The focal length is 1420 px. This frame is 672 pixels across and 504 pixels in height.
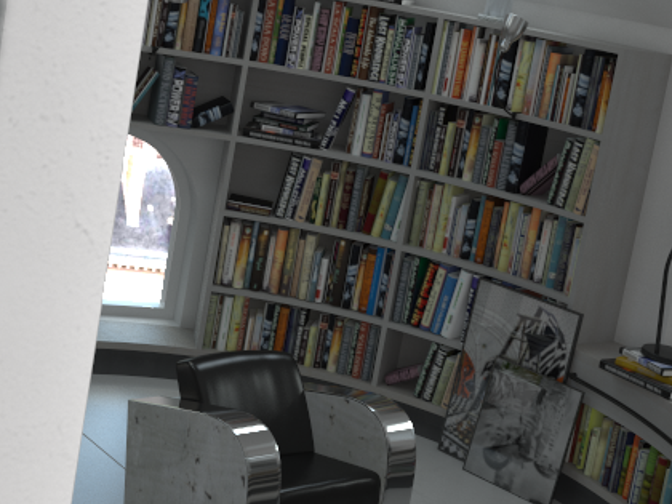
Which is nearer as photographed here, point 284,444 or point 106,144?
point 106,144

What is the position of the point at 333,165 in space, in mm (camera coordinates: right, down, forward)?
(-13, -431, 7046)

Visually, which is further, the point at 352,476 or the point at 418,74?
the point at 418,74

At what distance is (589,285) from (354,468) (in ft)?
5.74

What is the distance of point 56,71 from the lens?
1.43 m

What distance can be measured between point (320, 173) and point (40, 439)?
569 centimetres

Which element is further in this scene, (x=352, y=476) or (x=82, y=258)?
(x=352, y=476)

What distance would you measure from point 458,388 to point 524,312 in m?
0.52

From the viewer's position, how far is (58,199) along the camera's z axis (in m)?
1.47

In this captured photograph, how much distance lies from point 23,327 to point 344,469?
12.7 feet

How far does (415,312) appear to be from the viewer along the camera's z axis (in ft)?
23.1

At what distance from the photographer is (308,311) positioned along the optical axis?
24.0 ft

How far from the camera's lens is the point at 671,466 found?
594 centimetres

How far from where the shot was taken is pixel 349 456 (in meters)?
5.40

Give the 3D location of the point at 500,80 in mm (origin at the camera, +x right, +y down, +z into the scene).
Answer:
(773, -809, 6688)

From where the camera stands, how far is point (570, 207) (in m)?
6.51

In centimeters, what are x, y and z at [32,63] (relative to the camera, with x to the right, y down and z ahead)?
(-31, -19, 141)

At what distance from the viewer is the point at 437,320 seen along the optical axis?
6.99m

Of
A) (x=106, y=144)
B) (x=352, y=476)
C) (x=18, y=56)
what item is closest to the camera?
(x=18, y=56)

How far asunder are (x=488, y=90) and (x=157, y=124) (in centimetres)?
161

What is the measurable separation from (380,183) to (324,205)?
305mm

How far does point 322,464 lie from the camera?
5338 millimetres

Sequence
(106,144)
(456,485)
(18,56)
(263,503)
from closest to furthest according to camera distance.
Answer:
1. (18,56)
2. (106,144)
3. (263,503)
4. (456,485)
